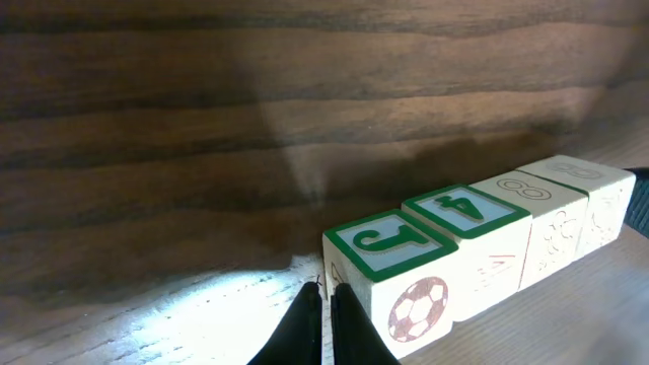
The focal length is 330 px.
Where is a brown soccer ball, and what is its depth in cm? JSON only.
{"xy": [420, 304], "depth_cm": 8.8}
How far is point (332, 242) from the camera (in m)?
0.097
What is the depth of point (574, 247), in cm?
11.9
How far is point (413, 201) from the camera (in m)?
0.113
